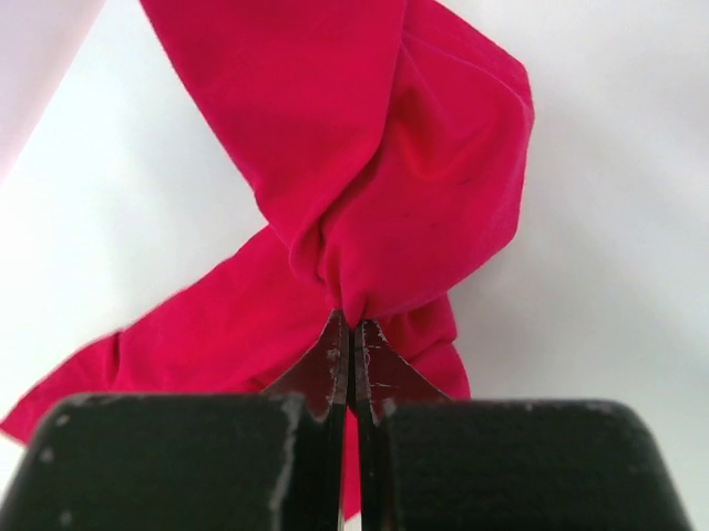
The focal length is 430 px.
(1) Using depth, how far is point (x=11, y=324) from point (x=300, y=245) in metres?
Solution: Around 0.473 m
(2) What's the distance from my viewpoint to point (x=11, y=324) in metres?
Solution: Around 0.456 m
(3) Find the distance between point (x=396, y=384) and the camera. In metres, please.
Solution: Around 0.084 m
